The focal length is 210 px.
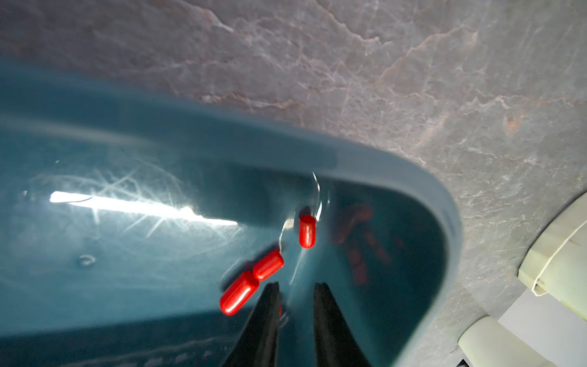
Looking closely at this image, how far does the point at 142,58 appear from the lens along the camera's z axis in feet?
0.23

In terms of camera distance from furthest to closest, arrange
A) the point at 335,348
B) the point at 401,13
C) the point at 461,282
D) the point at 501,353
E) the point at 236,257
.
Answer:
the point at 501,353, the point at 461,282, the point at 236,257, the point at 401,13, the point at 335,348

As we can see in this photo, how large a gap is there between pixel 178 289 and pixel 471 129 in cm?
20.4

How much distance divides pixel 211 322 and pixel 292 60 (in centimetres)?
14.7

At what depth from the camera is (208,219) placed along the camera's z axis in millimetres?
104

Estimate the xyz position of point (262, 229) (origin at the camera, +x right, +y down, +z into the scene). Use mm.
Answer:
(-17, 23, 116)

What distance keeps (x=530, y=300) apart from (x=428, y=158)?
433 mm

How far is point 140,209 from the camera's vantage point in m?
0.09

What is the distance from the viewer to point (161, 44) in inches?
2.76

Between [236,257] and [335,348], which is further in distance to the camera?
[236,257]

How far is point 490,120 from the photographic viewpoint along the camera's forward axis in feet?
0.46

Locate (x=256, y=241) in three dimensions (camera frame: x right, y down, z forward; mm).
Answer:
(-21, 30, 118)

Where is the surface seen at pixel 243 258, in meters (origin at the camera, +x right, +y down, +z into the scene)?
(-0.029, 0.040, 0.121)

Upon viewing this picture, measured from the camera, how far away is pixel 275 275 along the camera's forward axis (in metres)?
0.13

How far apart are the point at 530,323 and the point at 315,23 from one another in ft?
1.85

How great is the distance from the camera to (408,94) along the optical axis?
0.362 feet

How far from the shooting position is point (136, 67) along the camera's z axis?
0.231 ft

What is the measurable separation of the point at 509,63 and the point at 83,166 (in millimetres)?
225

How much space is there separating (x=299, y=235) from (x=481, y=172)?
15.5 centimetres

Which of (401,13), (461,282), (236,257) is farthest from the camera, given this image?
(461,282)

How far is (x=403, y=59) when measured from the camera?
10.1 centimetres

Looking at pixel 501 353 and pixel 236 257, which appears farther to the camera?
pixel 501 353

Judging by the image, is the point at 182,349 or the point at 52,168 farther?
the point at 182,349
